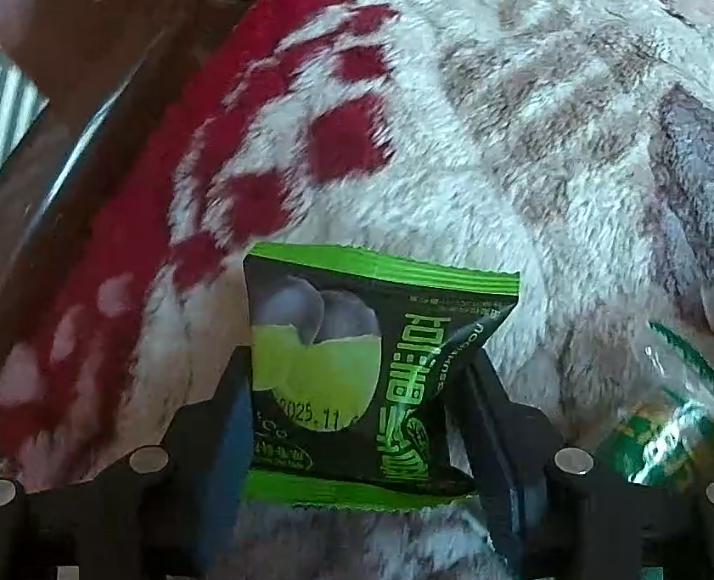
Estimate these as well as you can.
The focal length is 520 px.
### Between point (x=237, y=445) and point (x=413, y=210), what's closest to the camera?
Point (x=237, y=445), I think.

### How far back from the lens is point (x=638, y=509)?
Roughly 0.065 meters from the viewpoint.

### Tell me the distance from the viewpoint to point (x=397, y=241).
Approximately 0.140 meters.

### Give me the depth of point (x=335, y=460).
Point (x=335, y=460) sits about 0.104 meters away.

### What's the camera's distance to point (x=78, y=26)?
Its depth is about 0.199 meters.

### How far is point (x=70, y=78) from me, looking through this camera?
About 0.188 meters.

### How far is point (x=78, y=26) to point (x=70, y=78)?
Approximately 0.036 meters.

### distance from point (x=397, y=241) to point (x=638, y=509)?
About 0.093 meters.

